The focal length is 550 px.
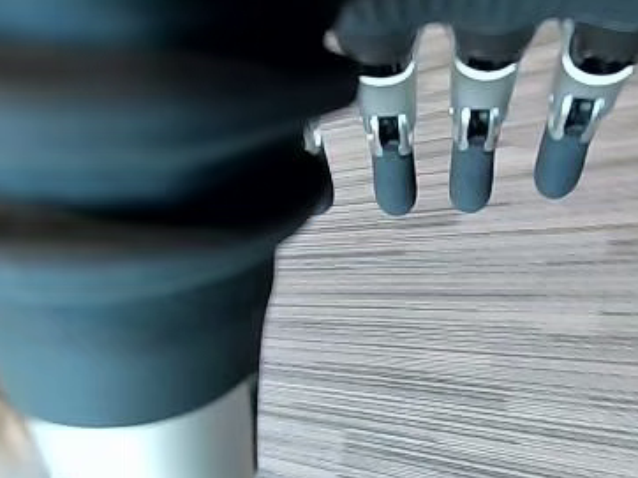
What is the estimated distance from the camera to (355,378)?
824 millimetres

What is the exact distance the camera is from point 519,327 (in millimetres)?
705

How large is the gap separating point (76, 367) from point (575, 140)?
13.4cm

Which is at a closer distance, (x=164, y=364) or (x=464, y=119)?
(x=164, y=364)

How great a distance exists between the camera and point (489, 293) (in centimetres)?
76.1

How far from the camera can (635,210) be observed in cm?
68.1

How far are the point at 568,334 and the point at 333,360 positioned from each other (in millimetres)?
362

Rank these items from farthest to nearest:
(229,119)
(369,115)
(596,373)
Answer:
(596,373), (369,115), (229,119)

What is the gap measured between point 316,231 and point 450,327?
1.300ft

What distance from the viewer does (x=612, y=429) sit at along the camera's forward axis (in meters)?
0.57

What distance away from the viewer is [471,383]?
2.317ft

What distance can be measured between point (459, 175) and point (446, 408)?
590mm

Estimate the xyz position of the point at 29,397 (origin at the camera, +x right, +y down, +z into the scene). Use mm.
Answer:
(-33, 18, 65)

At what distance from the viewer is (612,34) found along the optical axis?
0.330 ft

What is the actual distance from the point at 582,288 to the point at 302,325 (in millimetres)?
467

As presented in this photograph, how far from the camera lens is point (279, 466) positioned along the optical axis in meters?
0.81

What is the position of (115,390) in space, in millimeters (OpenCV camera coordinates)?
(-23, 17, 63)

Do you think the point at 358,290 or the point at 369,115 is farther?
the point at 358,290

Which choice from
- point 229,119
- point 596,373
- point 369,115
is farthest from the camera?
point 596,373

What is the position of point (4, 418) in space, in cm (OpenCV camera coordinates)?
(-61.4, 35.5, 110.9)

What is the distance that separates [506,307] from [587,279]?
108mm

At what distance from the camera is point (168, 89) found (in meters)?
0.05

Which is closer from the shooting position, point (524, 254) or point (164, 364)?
point (164, 364)
